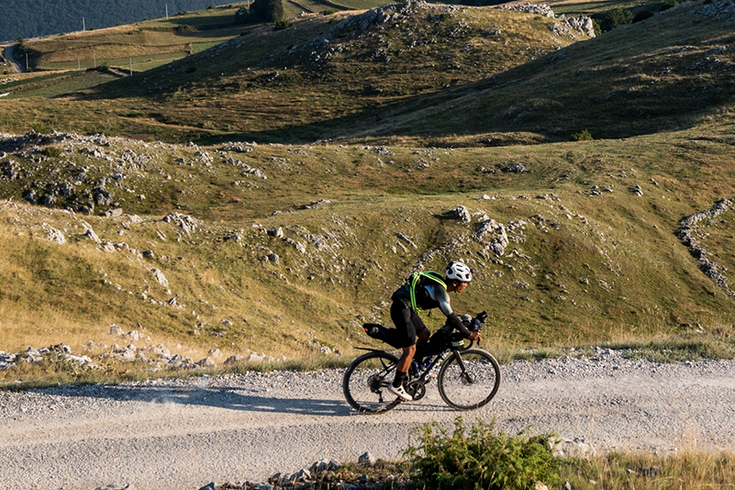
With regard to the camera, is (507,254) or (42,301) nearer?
(42,301)

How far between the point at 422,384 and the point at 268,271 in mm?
22638

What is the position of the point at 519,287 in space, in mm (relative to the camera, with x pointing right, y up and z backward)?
(7112, -1923, -44569)

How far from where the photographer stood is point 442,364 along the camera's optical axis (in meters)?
20.2

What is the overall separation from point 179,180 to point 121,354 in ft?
79.4

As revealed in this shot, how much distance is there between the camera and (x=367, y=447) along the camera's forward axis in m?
18.3

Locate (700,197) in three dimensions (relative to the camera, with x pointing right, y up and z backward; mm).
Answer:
(18756, 2632, -52805)

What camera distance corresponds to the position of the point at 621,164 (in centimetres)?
5579

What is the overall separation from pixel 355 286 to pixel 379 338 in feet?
76.9

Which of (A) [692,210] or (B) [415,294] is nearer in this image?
(B) [415,294]

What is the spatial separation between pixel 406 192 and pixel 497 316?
574 inches

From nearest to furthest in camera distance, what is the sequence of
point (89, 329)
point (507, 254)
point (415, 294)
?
point (415, 294) < point (89, 329) < point (507, 254)

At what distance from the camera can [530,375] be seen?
75.4ft

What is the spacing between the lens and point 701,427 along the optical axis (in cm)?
1941

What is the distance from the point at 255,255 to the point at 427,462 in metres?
27.3

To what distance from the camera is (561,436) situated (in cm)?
1822

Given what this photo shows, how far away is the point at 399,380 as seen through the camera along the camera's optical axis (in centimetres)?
1991

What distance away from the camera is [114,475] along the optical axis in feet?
55.9

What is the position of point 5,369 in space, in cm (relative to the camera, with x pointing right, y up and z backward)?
(-909, -305, -2595)

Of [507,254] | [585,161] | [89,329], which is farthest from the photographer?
[585,161]

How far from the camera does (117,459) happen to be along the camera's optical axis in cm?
1768

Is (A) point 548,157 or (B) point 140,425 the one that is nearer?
(B) point 140,425

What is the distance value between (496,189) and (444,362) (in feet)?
115
